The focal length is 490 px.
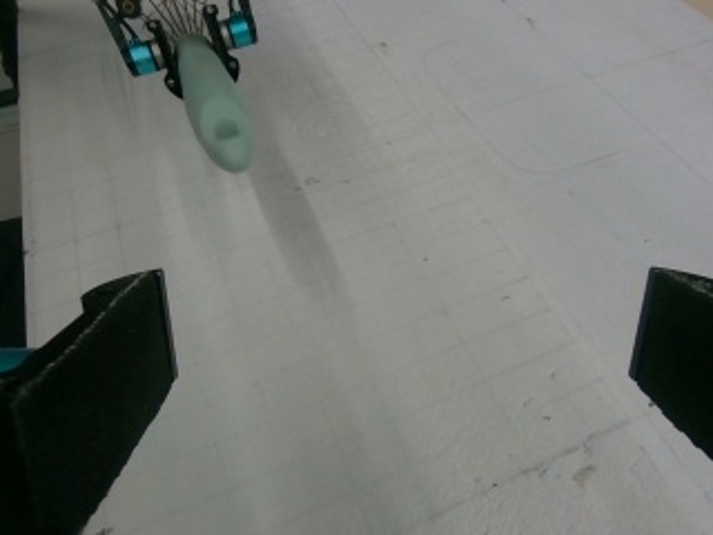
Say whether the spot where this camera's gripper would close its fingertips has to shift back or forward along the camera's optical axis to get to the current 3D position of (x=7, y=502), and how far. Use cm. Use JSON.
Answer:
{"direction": "back", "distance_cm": 5.8}

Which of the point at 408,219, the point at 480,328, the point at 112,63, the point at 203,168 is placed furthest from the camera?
the point at 112,63

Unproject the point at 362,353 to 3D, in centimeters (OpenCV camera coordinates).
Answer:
(0.3, 4.0, 22.5)

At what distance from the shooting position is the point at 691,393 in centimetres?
8.1

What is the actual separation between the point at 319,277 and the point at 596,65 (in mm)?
259

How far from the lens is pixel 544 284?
0.244m

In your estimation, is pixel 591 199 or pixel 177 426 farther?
pixel 591 199

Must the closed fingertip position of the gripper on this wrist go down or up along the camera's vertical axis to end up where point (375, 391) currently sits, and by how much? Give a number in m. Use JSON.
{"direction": "down", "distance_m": 0.048}

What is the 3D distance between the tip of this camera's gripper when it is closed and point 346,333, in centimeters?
12.2

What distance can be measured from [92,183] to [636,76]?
0.366m

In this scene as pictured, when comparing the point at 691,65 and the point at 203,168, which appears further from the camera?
the point at 691,65

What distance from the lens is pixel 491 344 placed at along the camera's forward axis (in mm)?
227

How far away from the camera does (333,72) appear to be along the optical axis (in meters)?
0.344

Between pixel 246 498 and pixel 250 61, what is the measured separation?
0.294 m

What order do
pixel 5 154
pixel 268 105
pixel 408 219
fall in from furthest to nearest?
pixel 5 154
pixel 268 105
pixel 408 219

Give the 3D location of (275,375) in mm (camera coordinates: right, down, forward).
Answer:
(-37, 49, 220)

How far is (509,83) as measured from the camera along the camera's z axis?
1.098ft

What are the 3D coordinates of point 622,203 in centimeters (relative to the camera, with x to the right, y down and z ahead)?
(15.0, -3.6, 27.3)

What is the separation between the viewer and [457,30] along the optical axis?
0.373 m

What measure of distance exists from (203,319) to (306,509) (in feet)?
0.328

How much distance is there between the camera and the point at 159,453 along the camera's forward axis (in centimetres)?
20.1

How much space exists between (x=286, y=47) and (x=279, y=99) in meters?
0.061

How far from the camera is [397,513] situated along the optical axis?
7.40 inches

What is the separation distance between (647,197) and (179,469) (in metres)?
0.279

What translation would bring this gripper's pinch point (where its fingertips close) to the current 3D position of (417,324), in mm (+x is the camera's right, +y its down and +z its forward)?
(22, 21, 121)

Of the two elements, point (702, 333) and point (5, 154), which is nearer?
point (702, 333)

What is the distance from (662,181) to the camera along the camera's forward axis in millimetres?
282
